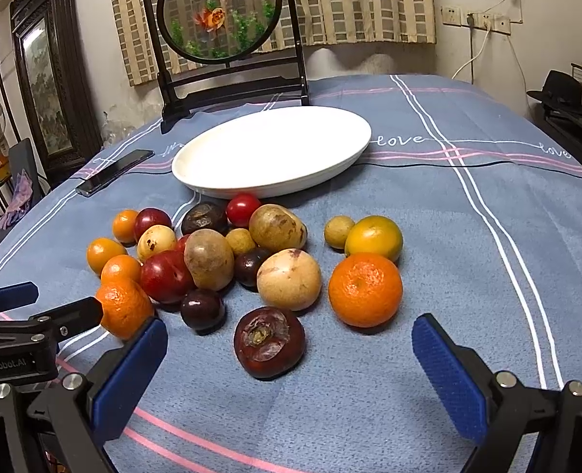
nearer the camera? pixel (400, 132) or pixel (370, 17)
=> Pixel (400, 132)
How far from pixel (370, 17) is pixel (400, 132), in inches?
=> 36.0in
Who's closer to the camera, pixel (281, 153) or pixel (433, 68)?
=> Pixel (281, 153)
